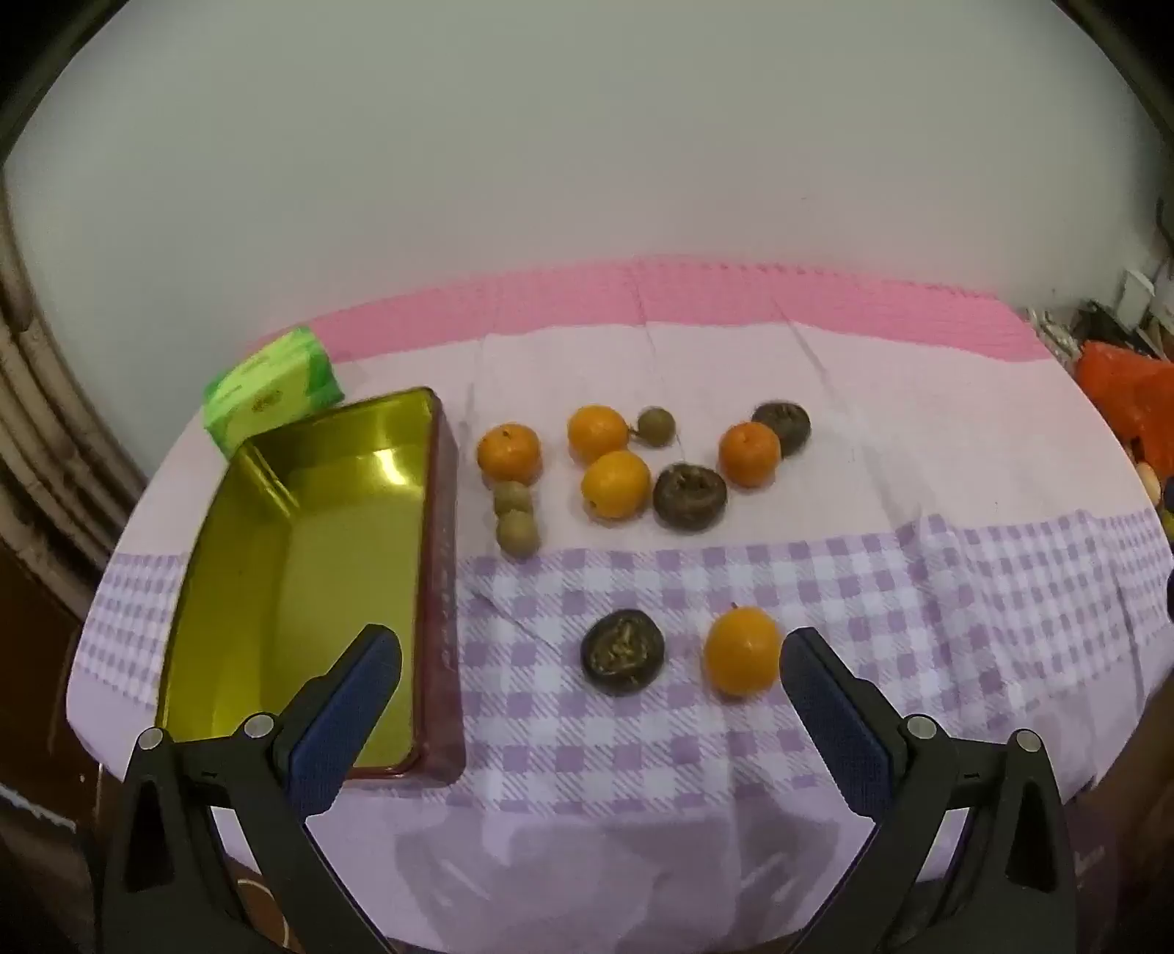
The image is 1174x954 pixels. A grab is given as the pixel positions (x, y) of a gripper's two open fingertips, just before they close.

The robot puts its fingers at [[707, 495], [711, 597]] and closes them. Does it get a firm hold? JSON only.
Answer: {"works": false, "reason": "finger_hits_object"}

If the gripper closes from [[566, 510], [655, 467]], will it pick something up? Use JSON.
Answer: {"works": true}

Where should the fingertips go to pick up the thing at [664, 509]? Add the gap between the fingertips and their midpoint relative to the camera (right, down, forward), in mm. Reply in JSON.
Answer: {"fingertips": [[577, 499], [732, 496]], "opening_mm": 90, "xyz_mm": [38, 1, 256]}

